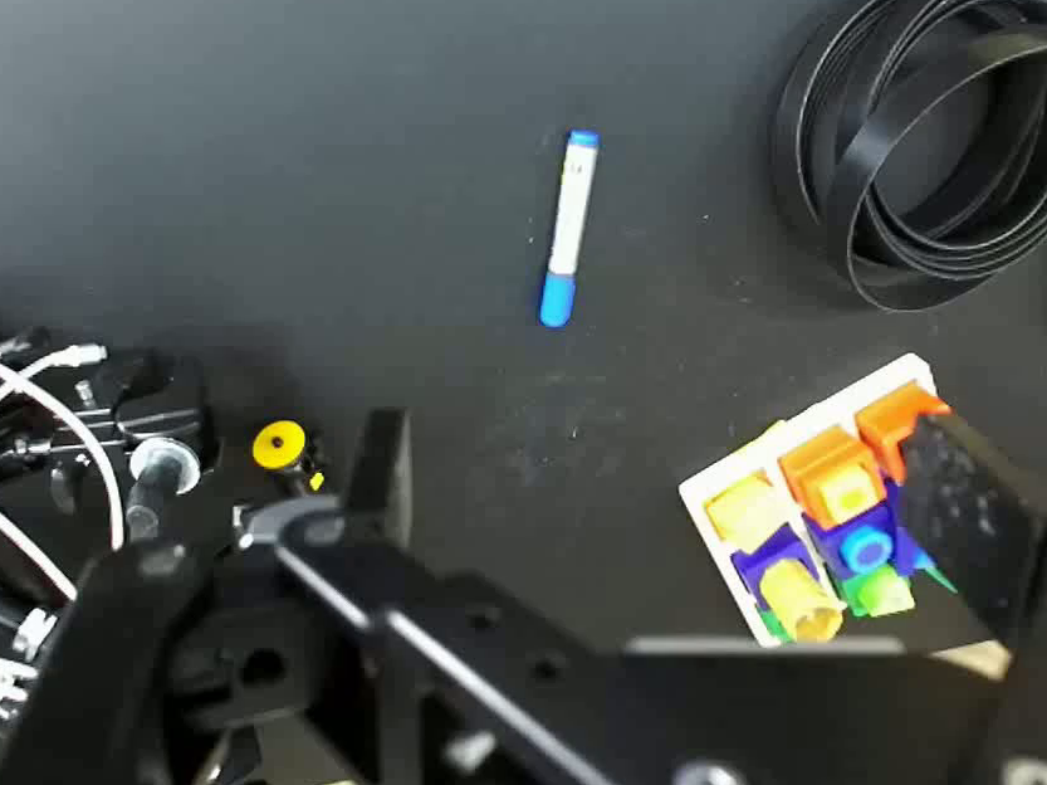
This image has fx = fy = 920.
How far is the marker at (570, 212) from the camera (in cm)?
60.3
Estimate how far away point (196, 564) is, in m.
0.108
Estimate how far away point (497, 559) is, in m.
0.711
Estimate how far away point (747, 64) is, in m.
0.575
